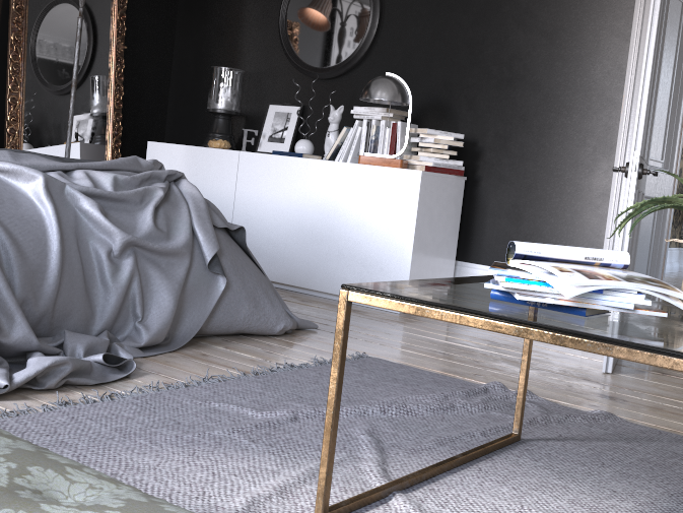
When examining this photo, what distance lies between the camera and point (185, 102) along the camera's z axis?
743 cm

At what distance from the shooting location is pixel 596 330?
5.80 ft

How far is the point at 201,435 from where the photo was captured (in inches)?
105

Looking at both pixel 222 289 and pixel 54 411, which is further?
pixel 222 289

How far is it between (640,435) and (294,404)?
49.0 inches

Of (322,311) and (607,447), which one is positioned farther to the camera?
(322,311)

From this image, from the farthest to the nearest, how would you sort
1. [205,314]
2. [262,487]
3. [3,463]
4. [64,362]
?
[205,314] > [64,362] > [262,487] > [3,463]

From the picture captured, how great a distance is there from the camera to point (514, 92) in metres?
5.70

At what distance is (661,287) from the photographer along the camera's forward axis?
193 cm

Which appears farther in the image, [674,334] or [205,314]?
[205,314]

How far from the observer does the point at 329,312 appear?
17.3ft

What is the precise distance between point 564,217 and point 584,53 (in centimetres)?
101

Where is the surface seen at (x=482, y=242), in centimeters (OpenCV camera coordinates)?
(92, -9, 585)

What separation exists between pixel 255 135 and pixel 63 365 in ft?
13.7

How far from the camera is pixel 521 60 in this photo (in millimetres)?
5670

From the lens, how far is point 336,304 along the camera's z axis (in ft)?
18.5

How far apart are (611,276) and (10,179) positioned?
8.29 ft

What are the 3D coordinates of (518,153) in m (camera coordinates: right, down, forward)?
(1.13, -0.65, 5.69)

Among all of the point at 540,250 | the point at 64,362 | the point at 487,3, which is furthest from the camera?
the point at 487,3

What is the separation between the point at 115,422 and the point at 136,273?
3.63 ft

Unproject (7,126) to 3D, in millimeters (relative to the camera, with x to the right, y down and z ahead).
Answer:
(-2286, -892, 6229)

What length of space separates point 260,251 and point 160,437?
353 cm

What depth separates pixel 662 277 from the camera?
230 inches
